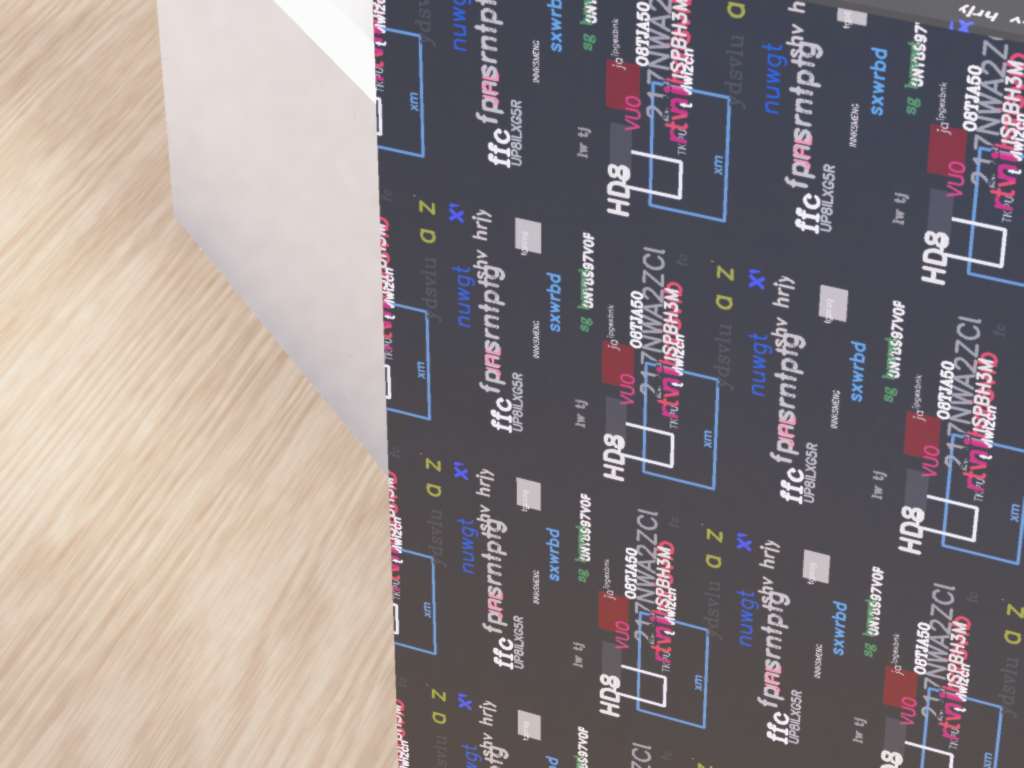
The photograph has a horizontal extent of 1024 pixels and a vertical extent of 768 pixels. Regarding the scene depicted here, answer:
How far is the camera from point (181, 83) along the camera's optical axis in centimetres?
93.2

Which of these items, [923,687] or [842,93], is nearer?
[842,93]

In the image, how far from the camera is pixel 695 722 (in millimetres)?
525

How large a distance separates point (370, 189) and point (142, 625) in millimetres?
130

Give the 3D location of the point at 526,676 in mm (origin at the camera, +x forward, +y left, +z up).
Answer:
(535, -3, -52)

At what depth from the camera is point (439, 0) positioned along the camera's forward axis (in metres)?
0.467

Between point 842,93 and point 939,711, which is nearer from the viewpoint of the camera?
point 842,93

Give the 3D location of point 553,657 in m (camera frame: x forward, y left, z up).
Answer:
(0.530, -0.007, -0.048)

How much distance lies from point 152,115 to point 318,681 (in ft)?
1.008

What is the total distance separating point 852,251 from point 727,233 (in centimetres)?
2.0

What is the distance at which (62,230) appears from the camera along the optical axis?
3.177 ft

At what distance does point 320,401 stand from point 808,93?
0.453 meters

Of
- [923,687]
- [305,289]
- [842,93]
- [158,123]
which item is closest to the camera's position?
[842,93]

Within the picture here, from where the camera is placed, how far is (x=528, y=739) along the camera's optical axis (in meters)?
0.543

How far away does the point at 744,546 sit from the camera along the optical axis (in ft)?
1.639

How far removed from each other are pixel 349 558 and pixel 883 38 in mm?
411

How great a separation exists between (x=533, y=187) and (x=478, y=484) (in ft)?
0.202

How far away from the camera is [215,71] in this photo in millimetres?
900

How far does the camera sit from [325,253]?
2.804ft

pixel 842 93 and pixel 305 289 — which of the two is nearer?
pixel 842 93

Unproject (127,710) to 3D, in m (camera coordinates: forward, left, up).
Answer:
(0.774, 0.098, -0.083)

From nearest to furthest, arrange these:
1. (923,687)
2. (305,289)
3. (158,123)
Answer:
(923,687) < (305,289) < (158,123)

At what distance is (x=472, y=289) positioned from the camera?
494 millimetres
